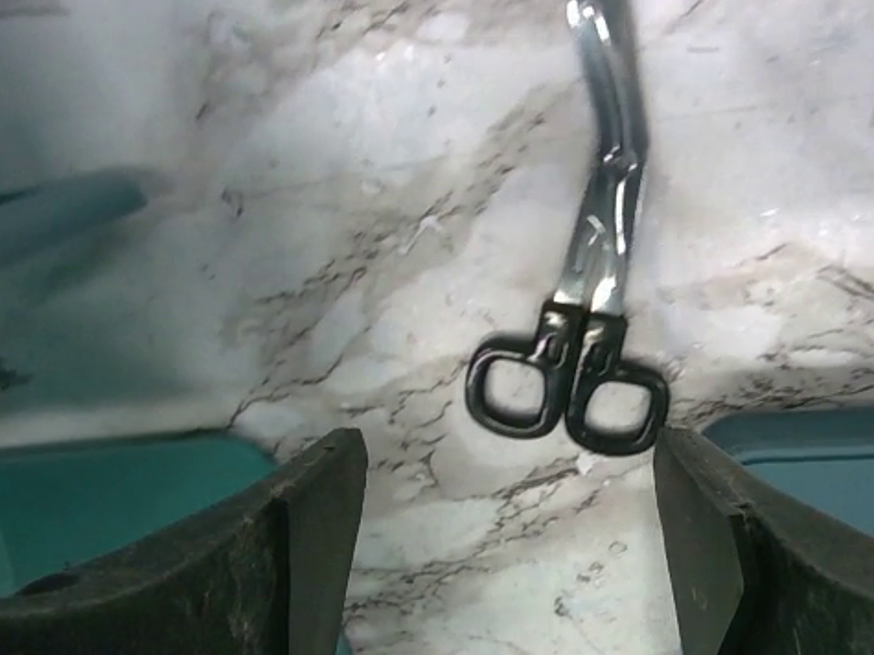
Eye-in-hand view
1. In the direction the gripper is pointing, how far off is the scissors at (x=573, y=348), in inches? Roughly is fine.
Still 2 in.
